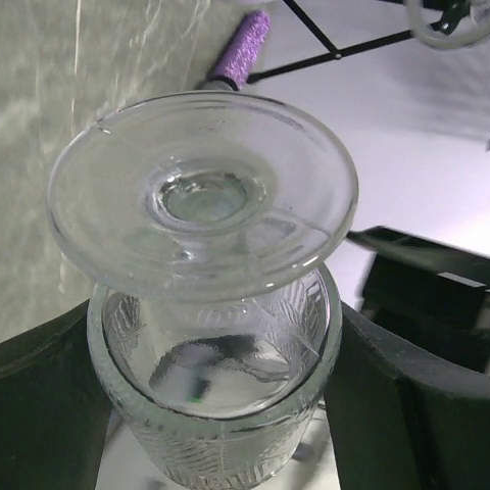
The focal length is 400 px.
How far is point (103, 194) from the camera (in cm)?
8.3
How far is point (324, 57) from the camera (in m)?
0.627
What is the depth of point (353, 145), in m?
0.828
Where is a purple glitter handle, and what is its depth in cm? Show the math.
Location: (236, 61)
Edge pixels: (230, 40), (257, 56)
Apparent span = √((257 − 230)² + (56 − 40)²) = 31 px
True span ≈ 4.1 cm
Depth = focal length × true span / apparent span = 400 × 4.1 / 31 = 52.9 cm
